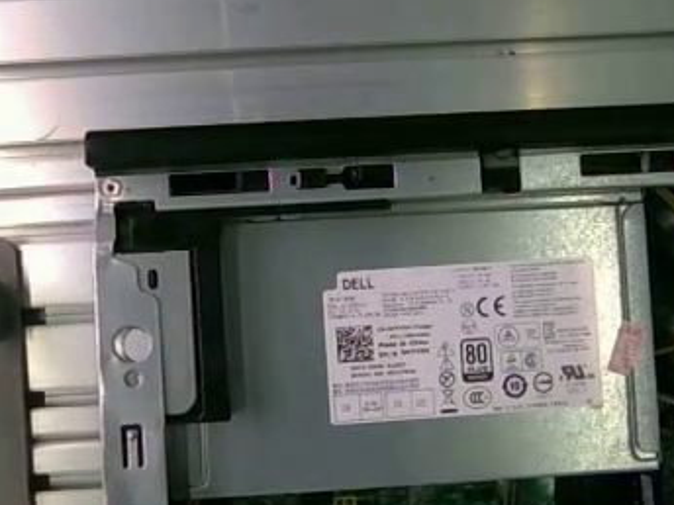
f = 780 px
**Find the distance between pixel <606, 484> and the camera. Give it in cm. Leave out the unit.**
36.7

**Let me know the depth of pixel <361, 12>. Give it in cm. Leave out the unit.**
38.6

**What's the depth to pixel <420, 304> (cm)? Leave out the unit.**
22.1

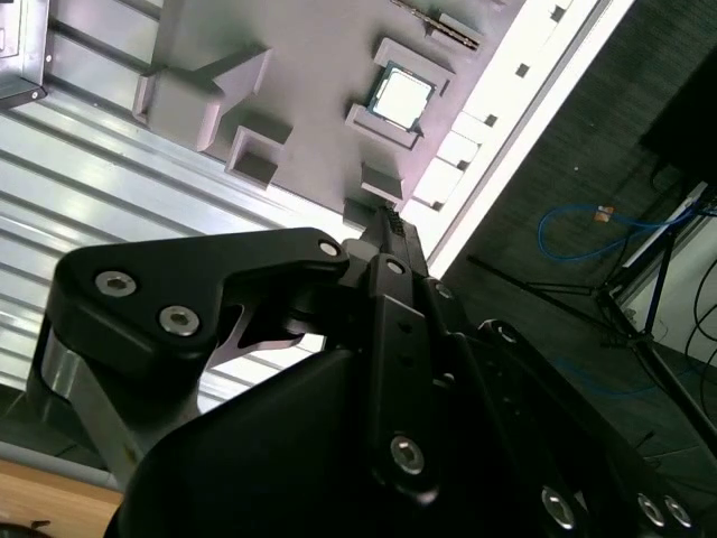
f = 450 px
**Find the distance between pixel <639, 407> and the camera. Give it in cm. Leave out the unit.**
172.7

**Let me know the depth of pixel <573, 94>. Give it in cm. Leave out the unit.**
112.1

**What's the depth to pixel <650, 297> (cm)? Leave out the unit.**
126.3

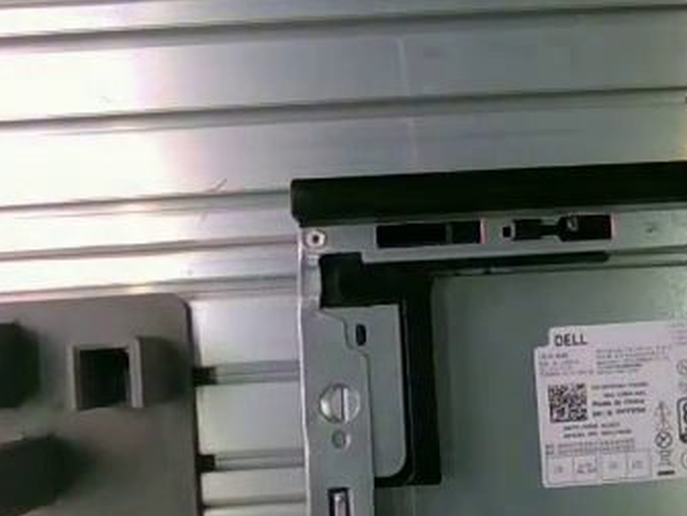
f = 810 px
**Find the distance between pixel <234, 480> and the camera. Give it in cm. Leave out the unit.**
37.1

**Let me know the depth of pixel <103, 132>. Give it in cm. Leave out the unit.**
39.3

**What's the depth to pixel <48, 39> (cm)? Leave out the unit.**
39.9

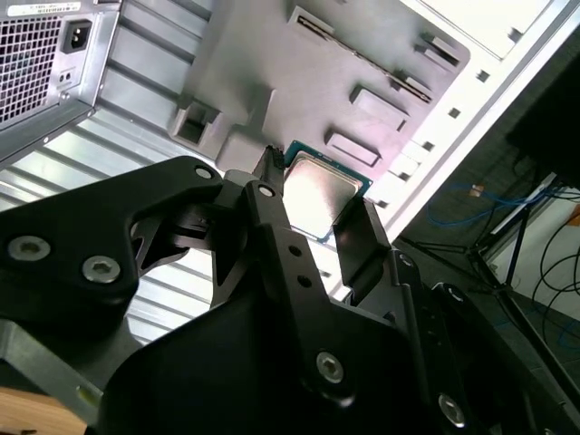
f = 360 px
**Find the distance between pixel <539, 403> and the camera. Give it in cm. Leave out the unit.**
9.1

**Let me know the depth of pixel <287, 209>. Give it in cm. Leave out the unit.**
15.5

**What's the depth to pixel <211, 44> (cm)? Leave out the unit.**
31.8

